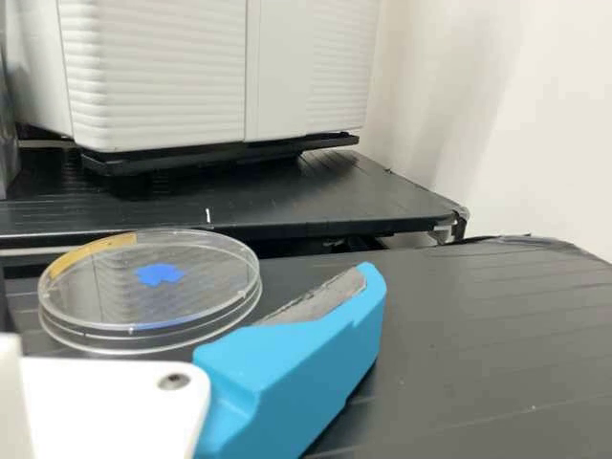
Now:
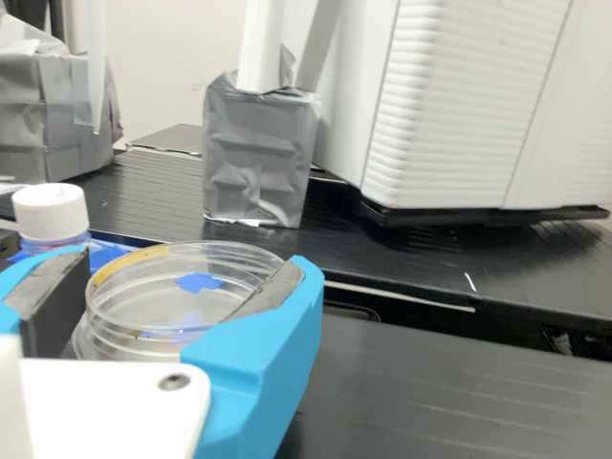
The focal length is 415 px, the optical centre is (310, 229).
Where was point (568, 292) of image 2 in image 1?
[304, 206]
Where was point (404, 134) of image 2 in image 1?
[92, 62]
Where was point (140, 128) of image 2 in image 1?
out of view
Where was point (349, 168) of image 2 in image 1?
[59, 117]
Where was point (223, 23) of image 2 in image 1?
out of view
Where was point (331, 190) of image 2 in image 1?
[77, 157]
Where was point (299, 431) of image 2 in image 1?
out of view
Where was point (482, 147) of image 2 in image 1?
[199, 76]
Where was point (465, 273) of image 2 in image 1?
[206, 209]
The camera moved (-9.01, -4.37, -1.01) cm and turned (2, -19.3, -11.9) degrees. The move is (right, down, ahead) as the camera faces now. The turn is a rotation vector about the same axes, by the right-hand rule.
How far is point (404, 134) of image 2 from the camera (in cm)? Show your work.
Match in image 1: (92, 62)
Lens distortion: small
Without the rotation = (92, 62) rotated by (-2, 19.3, 11.9) degrees = (282, 70)
Shift in x = 282 − 404 = -122 px
Pixels from centre = 282 − 310 = -28 px
Depth = (focal length × move right − pixels from centre × move ahead) / shift = (415 × (-9.01) − (-28) × (-1.01)) / (-122) = (-3739.15 − 28.28) / (-122) = -3767.43 / (-122) = 30.9 cm
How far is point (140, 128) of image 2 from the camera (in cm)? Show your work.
Match in image 1: out of view, so can't triangulate
Depth by eye ≈ 132.7 cm
